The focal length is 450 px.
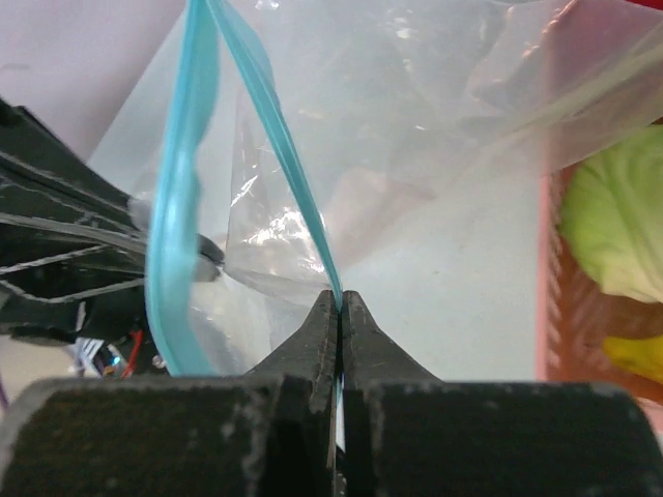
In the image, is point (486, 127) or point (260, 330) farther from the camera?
point (260, 330)

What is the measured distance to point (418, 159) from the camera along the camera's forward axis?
398mm

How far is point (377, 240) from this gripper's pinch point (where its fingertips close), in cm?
24.5

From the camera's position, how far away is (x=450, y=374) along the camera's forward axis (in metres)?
0.328

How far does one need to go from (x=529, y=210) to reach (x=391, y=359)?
28.7 cm

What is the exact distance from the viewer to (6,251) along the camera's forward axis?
16.7 centimetres

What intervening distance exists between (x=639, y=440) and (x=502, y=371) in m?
0.305

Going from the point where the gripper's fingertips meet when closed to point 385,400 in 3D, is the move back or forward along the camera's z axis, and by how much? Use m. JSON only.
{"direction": "back", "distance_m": 0.114}

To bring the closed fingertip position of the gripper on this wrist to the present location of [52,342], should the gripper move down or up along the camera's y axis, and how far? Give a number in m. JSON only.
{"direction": "down", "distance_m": 0.069}

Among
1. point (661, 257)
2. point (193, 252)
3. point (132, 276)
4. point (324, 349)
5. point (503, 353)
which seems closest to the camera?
point (324, 349)

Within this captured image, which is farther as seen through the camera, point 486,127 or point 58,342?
point 58,342

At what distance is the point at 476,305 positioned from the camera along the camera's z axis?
334 mm

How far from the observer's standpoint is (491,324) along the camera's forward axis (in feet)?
1.063

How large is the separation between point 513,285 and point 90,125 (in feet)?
2.124

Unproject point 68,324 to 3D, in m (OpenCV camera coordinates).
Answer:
(-0.239, 0.069, 0.409)

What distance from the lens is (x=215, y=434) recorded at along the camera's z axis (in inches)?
1.29

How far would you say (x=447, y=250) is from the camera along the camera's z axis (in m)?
0.357

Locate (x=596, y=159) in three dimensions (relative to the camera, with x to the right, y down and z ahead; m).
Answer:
(0.155, -0.052, 0.255)

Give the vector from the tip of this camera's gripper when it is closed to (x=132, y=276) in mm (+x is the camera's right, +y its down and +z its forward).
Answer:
(-85, -6, 36)

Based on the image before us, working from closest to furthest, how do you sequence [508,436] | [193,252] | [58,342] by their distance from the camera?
[508,436] → [193,252] → [58,342]

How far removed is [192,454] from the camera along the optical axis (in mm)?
32

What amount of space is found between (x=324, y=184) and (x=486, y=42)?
196 mm

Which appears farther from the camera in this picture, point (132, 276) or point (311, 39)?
point (311, 39)

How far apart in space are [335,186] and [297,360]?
351 mm

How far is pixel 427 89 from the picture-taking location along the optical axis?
1.374ft

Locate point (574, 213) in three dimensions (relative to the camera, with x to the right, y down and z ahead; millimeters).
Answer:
(142, -20, 256)

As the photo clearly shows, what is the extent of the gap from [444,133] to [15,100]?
572 mm
